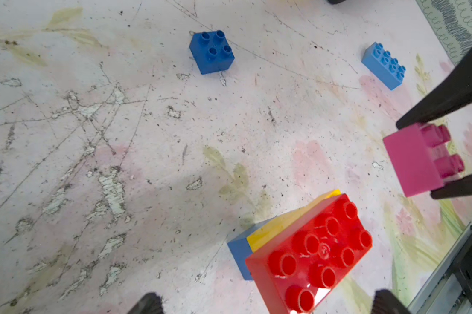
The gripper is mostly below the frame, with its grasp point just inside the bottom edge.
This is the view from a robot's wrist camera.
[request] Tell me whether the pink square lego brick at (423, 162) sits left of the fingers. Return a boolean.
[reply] False
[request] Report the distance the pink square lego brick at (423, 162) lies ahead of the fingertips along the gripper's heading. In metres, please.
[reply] 0.061 metres
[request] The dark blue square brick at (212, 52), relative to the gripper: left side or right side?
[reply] Left
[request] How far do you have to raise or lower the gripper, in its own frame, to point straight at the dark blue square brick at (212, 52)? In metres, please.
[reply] Up: 0.039 metres
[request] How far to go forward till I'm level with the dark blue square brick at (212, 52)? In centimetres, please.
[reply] 21.8 centimetres
